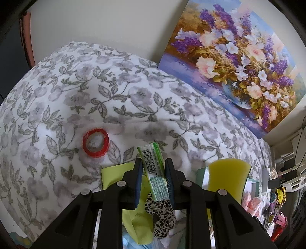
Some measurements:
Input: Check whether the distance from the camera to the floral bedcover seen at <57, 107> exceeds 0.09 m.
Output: Yes.
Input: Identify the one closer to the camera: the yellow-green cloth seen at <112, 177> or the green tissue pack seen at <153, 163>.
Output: The green tissue pack is the nearer one.
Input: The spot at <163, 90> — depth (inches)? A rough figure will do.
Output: Estimated at 13 in.
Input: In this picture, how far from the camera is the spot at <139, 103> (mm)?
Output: About 293 mm from the camera.
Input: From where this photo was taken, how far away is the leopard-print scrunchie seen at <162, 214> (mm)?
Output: Roughly 156 mm.
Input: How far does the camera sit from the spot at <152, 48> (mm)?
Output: That's 384 mm.
